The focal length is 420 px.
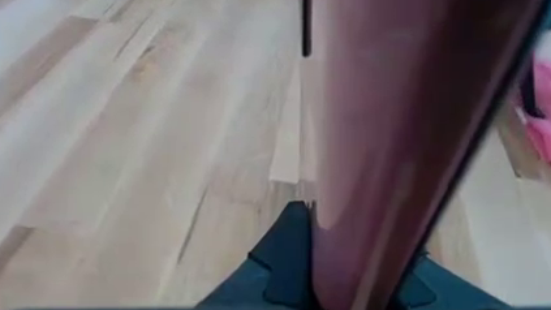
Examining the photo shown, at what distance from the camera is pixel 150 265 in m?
0.226

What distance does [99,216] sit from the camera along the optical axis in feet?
0.803

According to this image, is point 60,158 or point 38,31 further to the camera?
point 38,31

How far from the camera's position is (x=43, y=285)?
0.212 metres

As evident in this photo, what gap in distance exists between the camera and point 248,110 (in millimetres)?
330

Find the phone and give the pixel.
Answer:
(427, 85)

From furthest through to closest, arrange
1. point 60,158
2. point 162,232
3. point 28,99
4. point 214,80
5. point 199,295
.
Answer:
point 214,80 → point 28,99 → point 60,158 → point 162,232 → point 199,295

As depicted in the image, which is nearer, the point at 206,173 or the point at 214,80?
the point at 206,173

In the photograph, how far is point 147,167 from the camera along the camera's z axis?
0.276 meters

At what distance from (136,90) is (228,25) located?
5.37 inches

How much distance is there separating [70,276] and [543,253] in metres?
0.275

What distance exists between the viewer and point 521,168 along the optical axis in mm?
312

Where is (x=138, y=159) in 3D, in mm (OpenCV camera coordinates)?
(-90, 3, 280)

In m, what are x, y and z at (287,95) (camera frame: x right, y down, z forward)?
(0.010, -0.049, 0.348)

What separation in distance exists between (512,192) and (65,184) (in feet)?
0.979

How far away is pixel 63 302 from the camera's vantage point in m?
0.207

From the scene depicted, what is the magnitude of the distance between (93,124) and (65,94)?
43 mm

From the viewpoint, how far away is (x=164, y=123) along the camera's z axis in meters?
0.309
